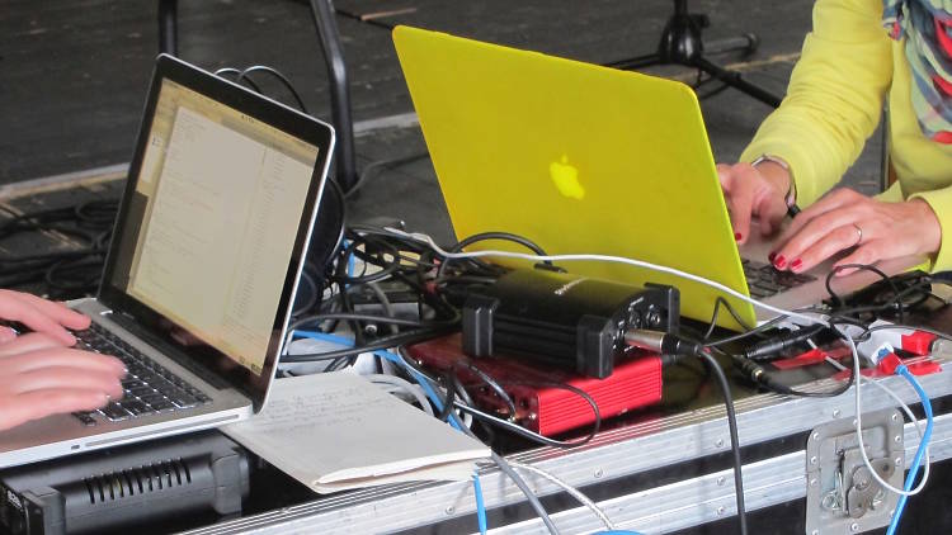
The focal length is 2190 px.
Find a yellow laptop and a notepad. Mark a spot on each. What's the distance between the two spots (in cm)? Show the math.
Yellow laptop: pixel (580, 167), depth ~ 192.1 cm
Notepad: pixel (352, 435), depth ~ 170.4 cm
Difference in the image plane ~ 28.8 cm
Depth difference = 192.1 - 170.4 = 21.7 cm
Straight-line distance = sqrt(difference in the image plane**2 + depth difference**2) = sqrt(28.8**2 + 21.7**2) = 36.1 cm
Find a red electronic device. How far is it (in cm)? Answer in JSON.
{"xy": [546, 386], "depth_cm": 174.6}
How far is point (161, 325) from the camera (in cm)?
194.1
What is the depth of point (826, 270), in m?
2.026
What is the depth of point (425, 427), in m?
1.717
